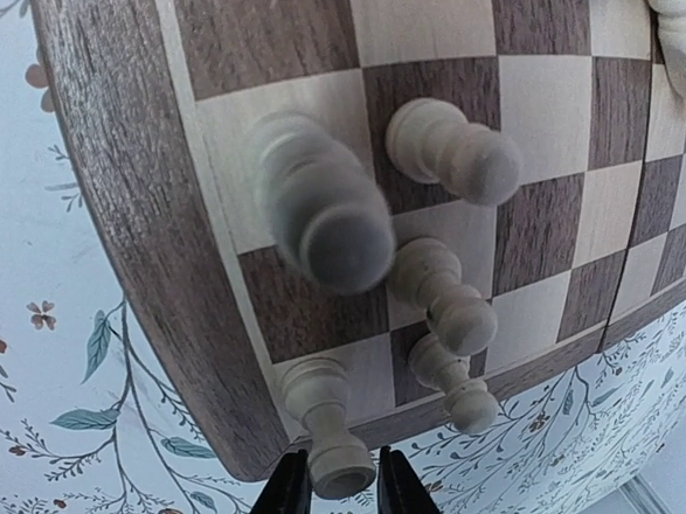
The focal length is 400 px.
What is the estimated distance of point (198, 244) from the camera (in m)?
0.074

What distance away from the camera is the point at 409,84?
0.070 metres

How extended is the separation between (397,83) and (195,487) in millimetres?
170

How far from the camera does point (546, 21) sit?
6.9 centimetres

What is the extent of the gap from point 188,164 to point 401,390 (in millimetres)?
82

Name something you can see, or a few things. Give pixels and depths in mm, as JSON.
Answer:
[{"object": "cream rook", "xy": [318, 400], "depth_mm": 90}]

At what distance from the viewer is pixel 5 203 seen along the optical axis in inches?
3.03

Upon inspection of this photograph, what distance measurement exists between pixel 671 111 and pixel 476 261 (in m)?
0.086

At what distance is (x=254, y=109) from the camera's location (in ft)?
0.213

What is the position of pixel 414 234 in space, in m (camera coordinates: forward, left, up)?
(0.086, -0.016, 0.005)

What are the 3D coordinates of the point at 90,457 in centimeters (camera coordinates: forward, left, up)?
(12.3, 10.0, -7.9)

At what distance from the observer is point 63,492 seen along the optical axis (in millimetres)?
129

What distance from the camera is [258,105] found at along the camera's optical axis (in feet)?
0.213

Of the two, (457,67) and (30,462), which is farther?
(30,462)

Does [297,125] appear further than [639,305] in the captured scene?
No

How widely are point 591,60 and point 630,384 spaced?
0.256 metres

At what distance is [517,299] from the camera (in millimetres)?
105
